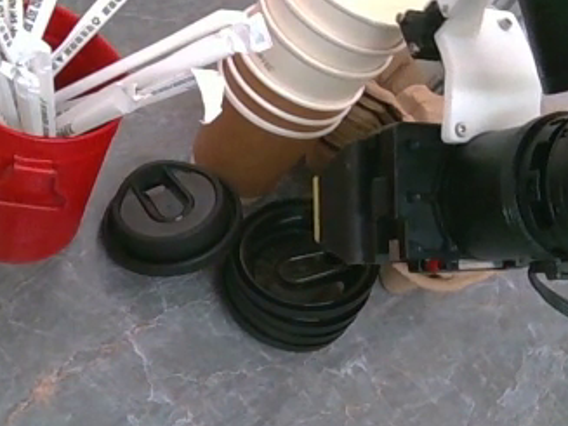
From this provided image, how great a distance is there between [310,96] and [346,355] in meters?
0.175

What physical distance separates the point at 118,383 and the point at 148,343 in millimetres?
33

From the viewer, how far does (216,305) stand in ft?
1.443

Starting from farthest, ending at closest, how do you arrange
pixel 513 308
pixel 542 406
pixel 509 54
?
pixel 513 308
pixel 542 406
pixel 509 54

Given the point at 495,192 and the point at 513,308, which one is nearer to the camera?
the point at 495,192

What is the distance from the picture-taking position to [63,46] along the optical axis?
1.187 feet

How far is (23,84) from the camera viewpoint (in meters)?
0.233

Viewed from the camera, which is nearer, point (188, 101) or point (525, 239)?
point (525, 239)

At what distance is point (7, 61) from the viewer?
230mm

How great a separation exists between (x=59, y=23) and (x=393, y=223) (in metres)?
0.209

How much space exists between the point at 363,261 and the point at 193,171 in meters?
0.153

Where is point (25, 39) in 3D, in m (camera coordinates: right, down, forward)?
(-0.086, -0.058, 0.224)

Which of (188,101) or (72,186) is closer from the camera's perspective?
(72,186)

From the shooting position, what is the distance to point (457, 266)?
0.327 m

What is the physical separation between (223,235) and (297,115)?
85mm

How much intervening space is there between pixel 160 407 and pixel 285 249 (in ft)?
0.435

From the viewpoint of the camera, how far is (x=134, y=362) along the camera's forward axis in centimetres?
39.0

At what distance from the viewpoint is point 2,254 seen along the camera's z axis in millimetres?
382

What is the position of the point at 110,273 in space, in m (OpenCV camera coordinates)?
(-0.109, 0.038, 0.418)

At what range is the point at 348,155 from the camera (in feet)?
1.127

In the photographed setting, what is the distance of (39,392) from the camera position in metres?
0.353

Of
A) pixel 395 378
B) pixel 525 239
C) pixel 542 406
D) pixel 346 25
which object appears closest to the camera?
pixel 525 239

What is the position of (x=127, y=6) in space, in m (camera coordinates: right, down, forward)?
(-0.132, -0.174, 0.579)
